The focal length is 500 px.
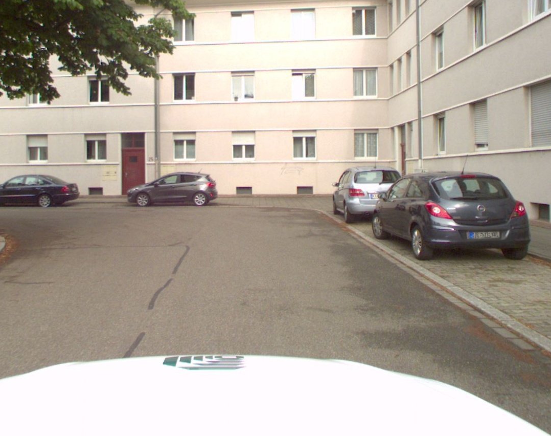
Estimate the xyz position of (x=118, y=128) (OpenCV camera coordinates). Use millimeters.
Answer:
(-8201, -4520, 24458)

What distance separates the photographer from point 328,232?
39.9 ft

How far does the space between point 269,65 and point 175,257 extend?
18.1 meters

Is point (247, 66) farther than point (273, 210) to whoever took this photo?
Yes

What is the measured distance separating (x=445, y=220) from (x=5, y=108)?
2378cm

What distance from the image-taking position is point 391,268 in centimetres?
801

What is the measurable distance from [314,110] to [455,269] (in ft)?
59.2

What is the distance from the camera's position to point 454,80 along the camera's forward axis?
56.5 ft

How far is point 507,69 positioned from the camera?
1383 centimetres

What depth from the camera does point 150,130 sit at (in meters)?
24.6

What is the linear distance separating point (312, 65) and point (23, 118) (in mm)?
15289

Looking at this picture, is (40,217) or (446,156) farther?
(446,156)

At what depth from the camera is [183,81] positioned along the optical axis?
80.6 ft

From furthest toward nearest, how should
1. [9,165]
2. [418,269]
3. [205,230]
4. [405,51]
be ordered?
[9,165]
[405,51]
[205,230]
[418,269]

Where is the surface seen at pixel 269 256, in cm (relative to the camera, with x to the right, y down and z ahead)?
(-17, 65, 885)

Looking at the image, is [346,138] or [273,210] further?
[346,138]

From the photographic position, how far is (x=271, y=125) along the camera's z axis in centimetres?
2495

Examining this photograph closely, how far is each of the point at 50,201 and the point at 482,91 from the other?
1706 centimetres

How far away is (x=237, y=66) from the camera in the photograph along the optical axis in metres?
24.6

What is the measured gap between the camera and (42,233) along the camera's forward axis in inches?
477

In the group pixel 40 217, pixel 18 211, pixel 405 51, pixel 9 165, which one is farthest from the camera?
pixel 9 165

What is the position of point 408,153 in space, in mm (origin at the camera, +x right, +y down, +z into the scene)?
(5527, -2814, 22429)

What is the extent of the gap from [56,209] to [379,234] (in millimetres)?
14126
